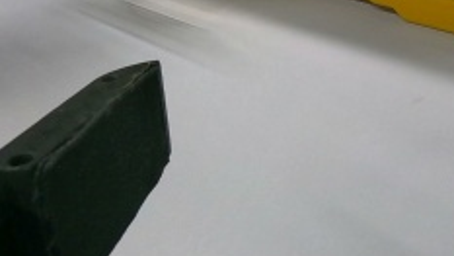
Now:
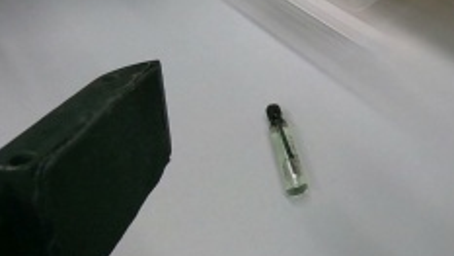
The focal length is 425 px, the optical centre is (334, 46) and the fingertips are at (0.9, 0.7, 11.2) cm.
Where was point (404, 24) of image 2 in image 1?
[239, 8]
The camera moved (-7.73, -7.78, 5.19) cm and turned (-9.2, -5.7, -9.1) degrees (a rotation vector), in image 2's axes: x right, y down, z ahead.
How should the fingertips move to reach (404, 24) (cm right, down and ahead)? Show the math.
Same point in image 1: (239, 8)
Lens distortion: small
With the camera's turn undone = (239, 8) rotated by (9.2, 5.7, 9.1) degrees = (293, -73)
Shift in x = 293 - 404 = -111 px
Pixels from centre = 293 - 334 = -41 px
Depth = (focal length * move right - pixels from centre * move ahead) / shift = (425 * (-7.73) - (-41) * 5.19) / (-111) = (-3285.25 - (-212.79)) / (-111) = -3072.46 / (-111) = 27.7 cm
Right of the camera = (x - centre x) * depth / focal length = (404 - 334) * 27.7 / 425 = 4.6 cm
Down from the camera = (y - centre y) * depth / focal length = (24 - 46) * 27.7 / 425 = -1.4 cm
From the fingertips = (right, down, depth) - fingertips = (4.6, -1.4, 27.7) - (0.9, 0.7, 11.2) = (3.7, -2.1, 16.5) cm
Is that point where the fingertips would close? no
